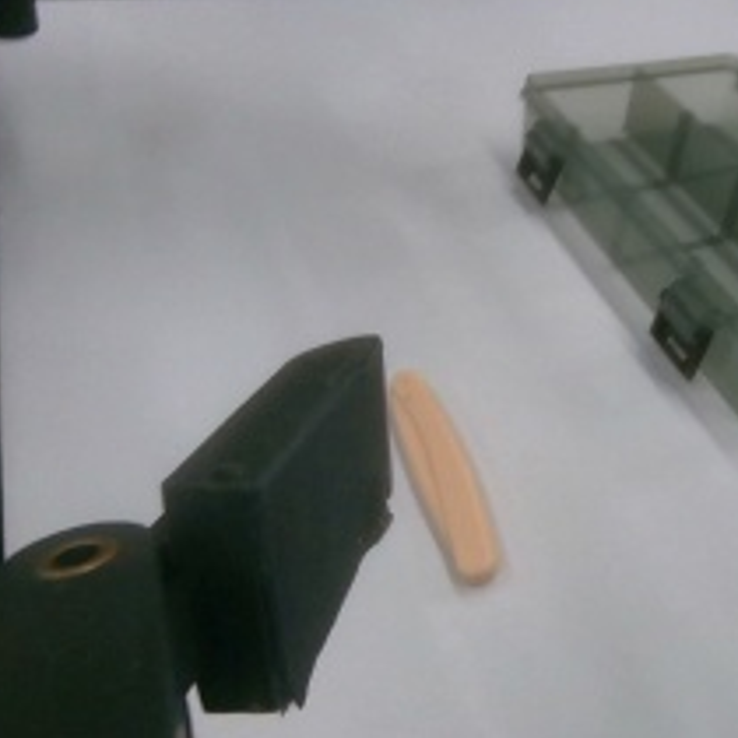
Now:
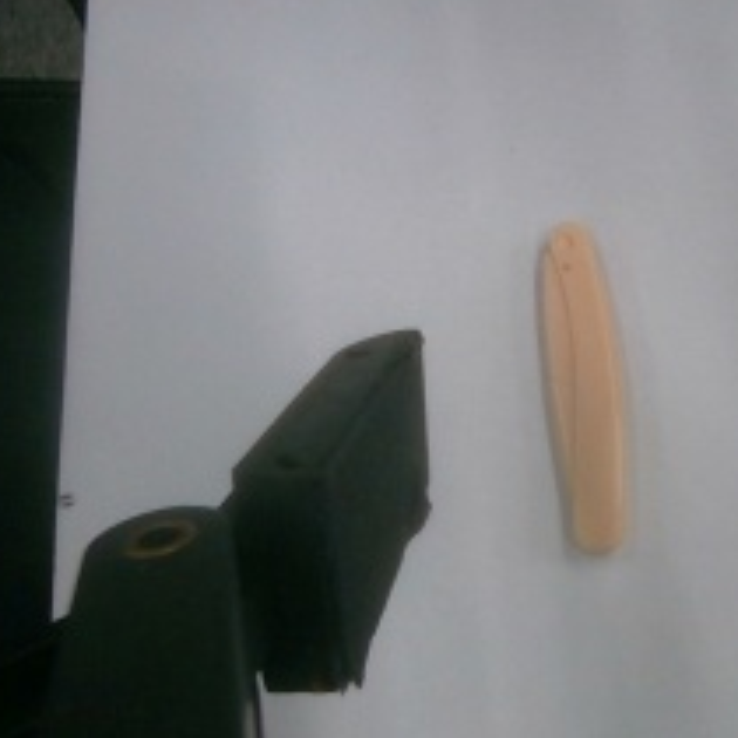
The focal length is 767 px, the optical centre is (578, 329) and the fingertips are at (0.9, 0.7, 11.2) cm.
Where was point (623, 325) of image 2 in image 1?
[461, 430]
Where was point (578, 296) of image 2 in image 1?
[421, 415]
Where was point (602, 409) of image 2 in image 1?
[460, 481]
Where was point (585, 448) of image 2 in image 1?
[451, 507]
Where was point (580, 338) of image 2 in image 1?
[430, 440]
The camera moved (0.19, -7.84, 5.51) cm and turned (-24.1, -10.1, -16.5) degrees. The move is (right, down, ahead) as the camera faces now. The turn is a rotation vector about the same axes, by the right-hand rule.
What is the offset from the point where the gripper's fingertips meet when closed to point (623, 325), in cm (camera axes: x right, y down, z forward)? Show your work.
Same point in image 1: (461, 430)
Lens distortion: small
Without the rotation = (461, 430) rotated by (24.1, 10.1, 16.5) degrees = (619, 86)
Shift in y = 86 - 325 = -239 px
Pixels from centre = 86 - 329 = -243 px
Depth = (focal length * move down - pixels from centre * move ahead) / shift = (767 * (-7.84) - (-243) * 5.51) / (-239) = (-6013.28 - (-1338.93)) / (-239) = -4674.35 / (-239) = 19.6 cm
Right of the camera = (x - centre x) * depth / focal length = (623 - 578) * 19.6 / 767 = 1.1 cm
Down from the camera = (y - centre y) * depth / focal length = (325 - 329) * 19.6 / 767 = -0.1 cm
Offset = (right, down, depth) - fingertips = (1.1, -0.1, 19.6) - (0.9, 0.7, 11.2) = (0.2, -0.8, 8.4) cm
Between the fingers? no
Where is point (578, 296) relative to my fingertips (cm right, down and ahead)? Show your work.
Same point in image 1: (421, 415)
Lens distortion: small
Without the rotation = (421, 415) rotated by (24.1, 10.1, 16.5) degrees = (584, 59)
Shift in y = 59 - 296 = -237 px
Pixels from centre = 59 - 329 = -270 px
Depth = (focal length * move down - pixels from centre * move ahead) / shift = (767 * (-7.84) - (-270) * 5.51) / (-237) = (-6013.28 - (-1487.7)) / (-237) = -4525.58 / (-237) = 19.1 cm
Right of the camera = (x - centre x) * depth / focal length = (578 - 578) * 19.1 / 767 = 0.0 cm
Down from the camera = (y - centre y) * depth / focal length = (296 - 329) * 19.1 / 767 = -0.8 cm
Offset = (right, down, depth) - fingertips = (0.0, -0.8, 19.1) - (0.9, 0.7, 11.2) = (-0.9, -1.5, 7.9) cm
Between the fingers? no
